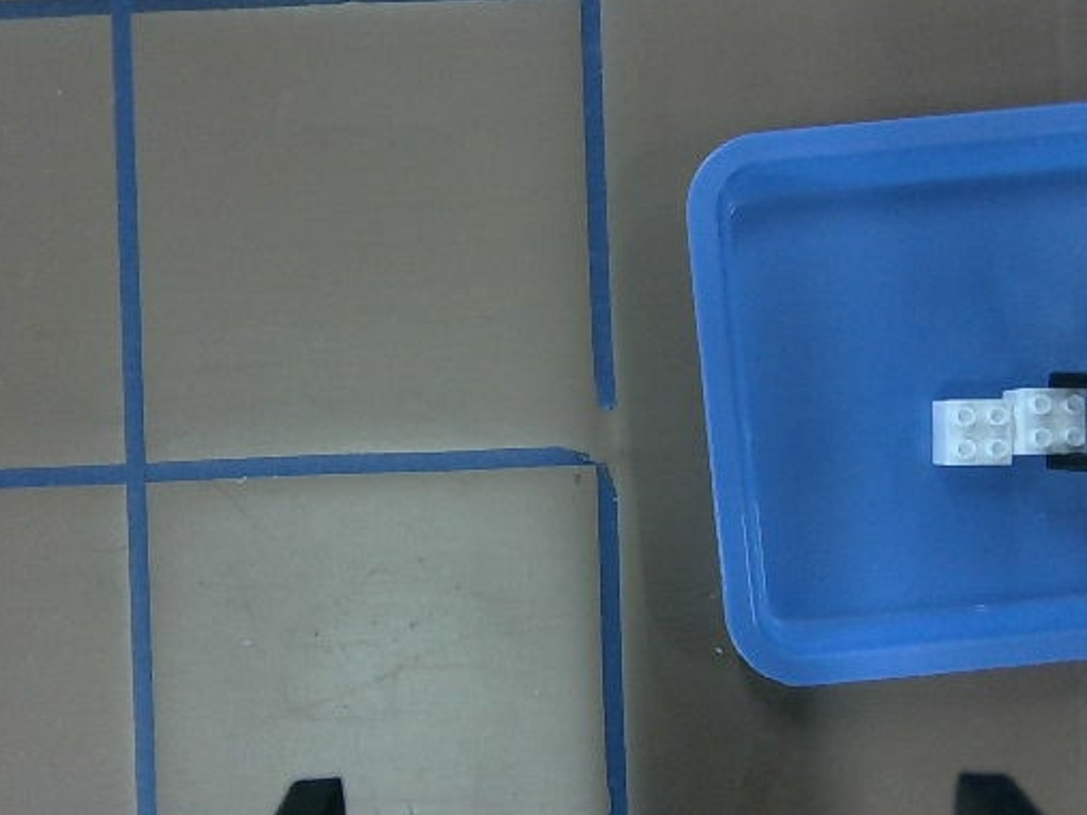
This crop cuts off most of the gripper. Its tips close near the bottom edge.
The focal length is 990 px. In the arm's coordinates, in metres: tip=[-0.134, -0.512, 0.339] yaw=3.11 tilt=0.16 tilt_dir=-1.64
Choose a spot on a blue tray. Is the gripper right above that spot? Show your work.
Blue tray: at (888, 267)
Going straight down, the gripper lands at: (605, 572)
Error right in the image ≈ 0.146 m
Error up in the image ≈ 0.154 m
Image right, in the arm's axes = (cos(yaw), sin(yaw)) = (cos(3.11), sin(3.11)) = (-1.000, 0.032)
Image up, in the arm's axes = (-sin(yaw), cos(yaw)) = (-0.032, -1.000)
Move = error right · image right + error up · image up = 0.146 · (-1.000, 0.032) + 0.154 · (-0.032, -1.000) = (-0.151, -0.149) m
New position = tip + move = (-0.134, -0.512) + (-0.151, -0.149) = (-0.285, -0.661) m
Length of the move = √((-0.151)² + (-0.149)²) = 0.212 m
Lined up (within 0.02 m)? 0.212 ≥ 0.02, so no
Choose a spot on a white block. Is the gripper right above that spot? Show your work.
White block: at (974, 436)
Going straight down, the gripper lands at: (605, 572)
Error right in the image ≈ 0.181 m
Error up in the image ≈ 0.066 m
Image right, in the arm's axes = (cos(yaw), sin(yaw)) = (cos(3.11), sin(3.11)) = (-1.000, 0.032)
Image up, in the arm's axes = (-sin(yaw), cos(yaw)) = (-0.032, -1.000)
Move = error right · image right + error up · image up = 0.181 · (-1.000, 0.032) + 0.066 · (-0.032, -1.000) = (-0.183, -0.060) m
New position = tip + move = (-0.134, -0.512) + (-0.183, -0.060) = (-0.317, -0.572) m
Length of the move = √((-0.183)² + (-0.060)²) = 0.193 m
Lined up (within 0.02 m)? 0.193 ≥ 0.02, so no
